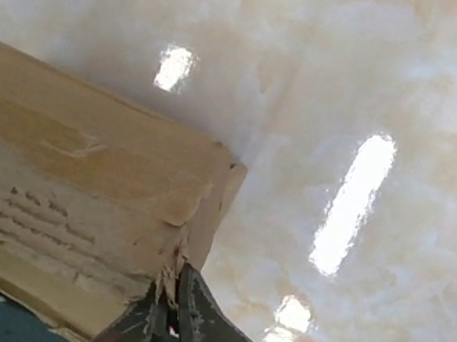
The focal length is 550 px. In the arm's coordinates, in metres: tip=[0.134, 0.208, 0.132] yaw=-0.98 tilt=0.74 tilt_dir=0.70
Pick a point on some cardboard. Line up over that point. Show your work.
Cardboard: at (53, 187)
Spot straight below the gripper: (203, 211)
Gap right in the picture ≈ -0.027 m
Gap up in the picture ≈ 0.028 m
Picture right, in the arm's axes = (cos(yaw), sin(yaw)) = (cos(-0.98), sin(-0.98)) = (0.557, -0.830)
Picture up, in the arm's axes = (-sin(yaw), cos(yaw)) = (0.830, 0.557)
Move = gap right * picture right + gap up * picture up = -0.027 * (0.557, -0.830) + 0.028 * (0.830, 0.557) = (0.008, 0.038) m
Goal = tip + move = (0.134, 0.208) + (0.008, 0.038) = (0.142, 0.246) m
Distance to move = sqrt(0.008^2 + 0.038^2) = 0.039 m
Lined up to begin with (within 0.02 m)? 0.039 >= 0.02, so no
